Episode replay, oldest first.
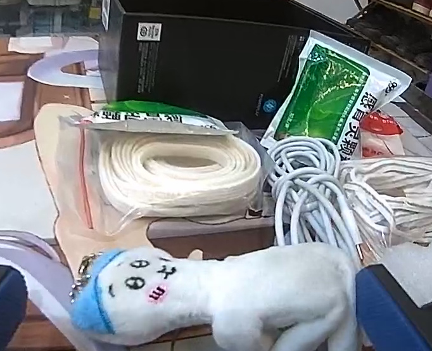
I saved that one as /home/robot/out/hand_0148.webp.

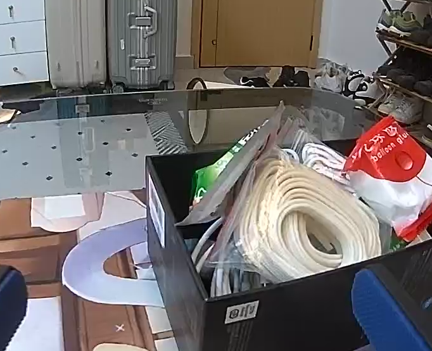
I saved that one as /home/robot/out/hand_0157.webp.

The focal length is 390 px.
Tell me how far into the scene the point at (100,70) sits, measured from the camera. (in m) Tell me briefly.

Roughly 1.828 meters.

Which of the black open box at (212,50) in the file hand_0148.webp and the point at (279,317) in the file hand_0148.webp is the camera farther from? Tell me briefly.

The black open box at (212,50) in the file hand_0148.webp is further.

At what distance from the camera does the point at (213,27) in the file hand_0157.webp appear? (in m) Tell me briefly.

Looks like 2.376 meters.

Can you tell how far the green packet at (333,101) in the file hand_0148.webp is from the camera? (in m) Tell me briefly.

It's about 0.224 meters away.

